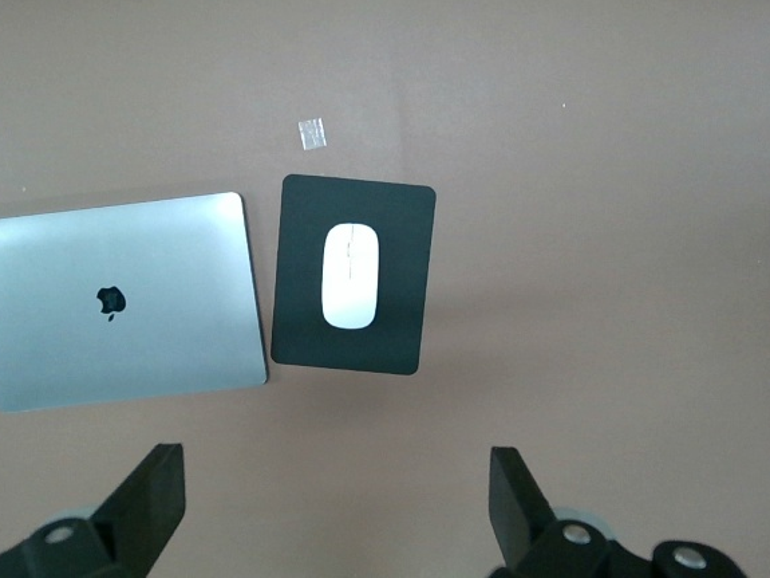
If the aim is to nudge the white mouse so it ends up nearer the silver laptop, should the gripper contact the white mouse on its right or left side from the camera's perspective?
Right

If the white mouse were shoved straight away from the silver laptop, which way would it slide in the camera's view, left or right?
Right

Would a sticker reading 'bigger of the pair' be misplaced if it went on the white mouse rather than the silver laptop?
Yes

